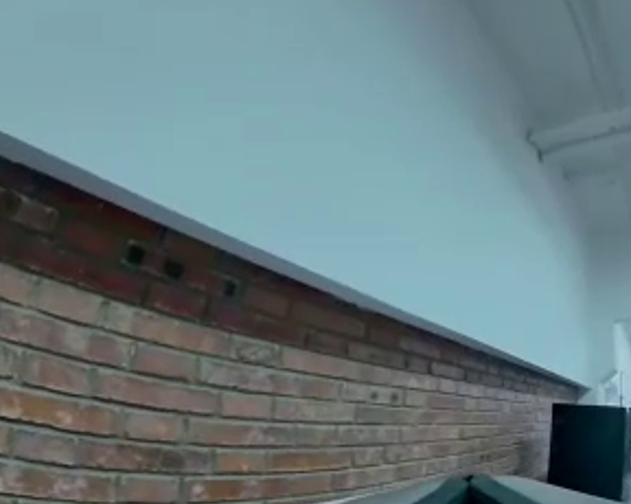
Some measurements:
the spot at pixel (590, 213) depth (from camera) (inches): 101.6
the spot at pixel (412, 470) camera distance (inches): 35.2
far object the spot at pixel (515, 38) vs the spot at pixel (301, 364): spot at pixel (515, 38)
range to the spot at pixel (174, 410) (inches): 24.5
distance camera to the spot at pixel (303, 266) (inches): 27.6
the spot at pixel (526, 126) distance from viewpoint (inches): 71.1
real distance the spot at pixel (301, 364) to the spot at pixel (590, 213) (inches): 131.3
the spot at pixel (515, 38)–the spot at pixel (174, 410) distance (inches): 91.5
